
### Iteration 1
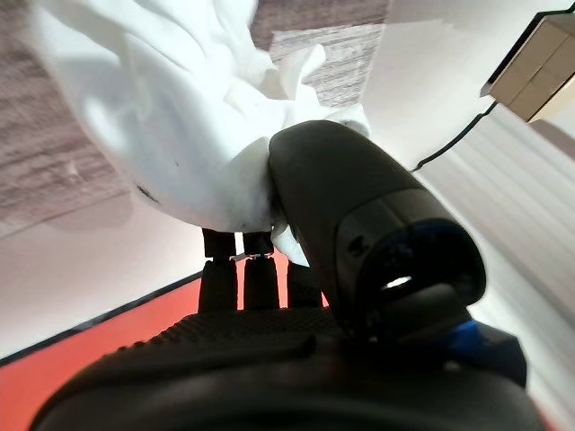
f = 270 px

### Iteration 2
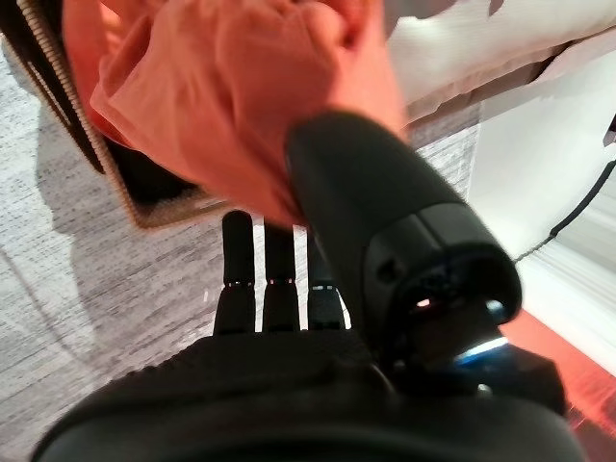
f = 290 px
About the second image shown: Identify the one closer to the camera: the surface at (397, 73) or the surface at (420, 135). The surface at (397, 73) is the nearer one.
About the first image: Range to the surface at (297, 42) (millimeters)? Roughly 987 millimetres from the viewpoint.
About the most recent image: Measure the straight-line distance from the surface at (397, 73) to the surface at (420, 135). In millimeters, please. I'd say 827 millimetres.
